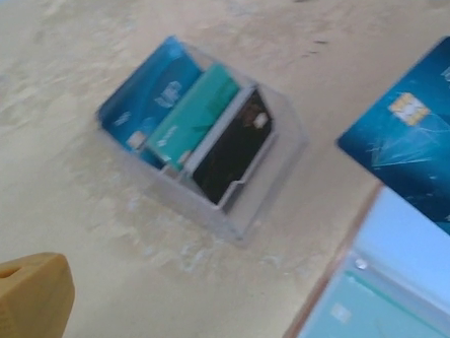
In this photo, the way the teal card located at 343,326 must go, left or right, to reach the blue credit card located at 448,145 is right.
the depth move for the blue credit card located at 448,145 to reach the teal card located at 343,326, relative to the camera, is farther
Vertical direction of the teal card located at 343,326 from the blue credit card located at 448,145 in the frame: down
